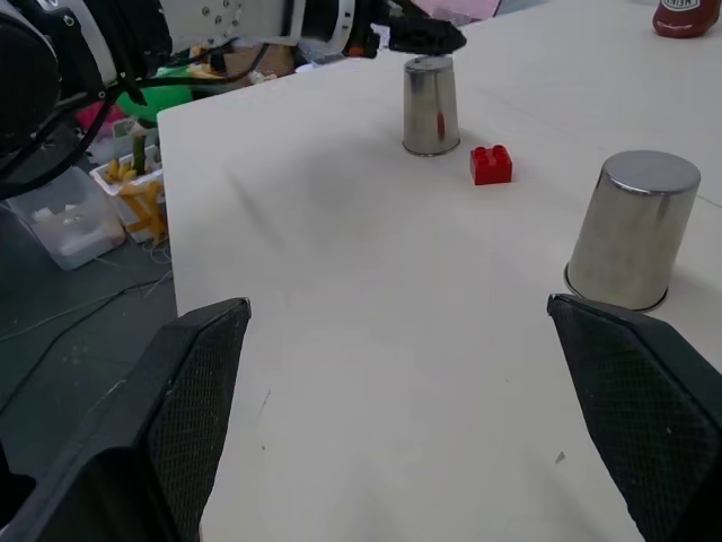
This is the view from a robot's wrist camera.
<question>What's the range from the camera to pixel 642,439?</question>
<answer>From the viewpoint of this photo, pixel 642,439 is 0.070 m away.</answer>
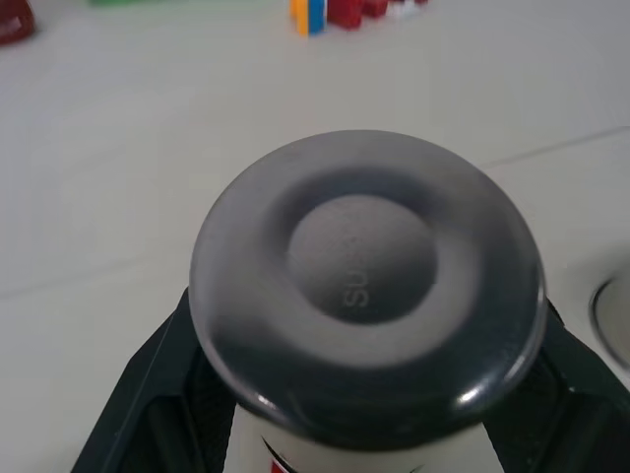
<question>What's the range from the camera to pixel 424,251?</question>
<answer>From the viewpoint of this photo, pixel 424,251 is 0.061 m away.</answer>
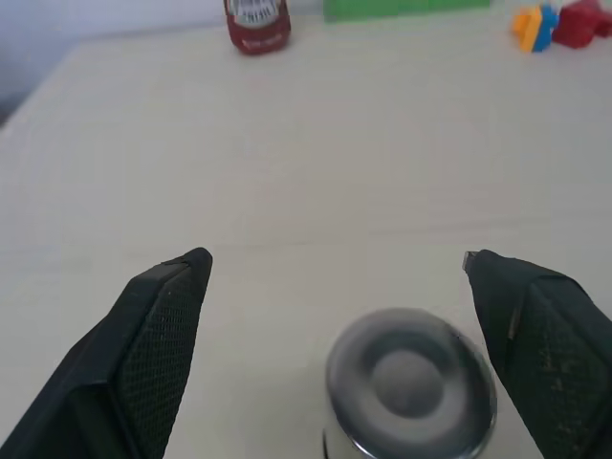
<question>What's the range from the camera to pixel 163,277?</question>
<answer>From the viewpoint of this photo, pixel 163,277 is 0.076 m away.</answer>
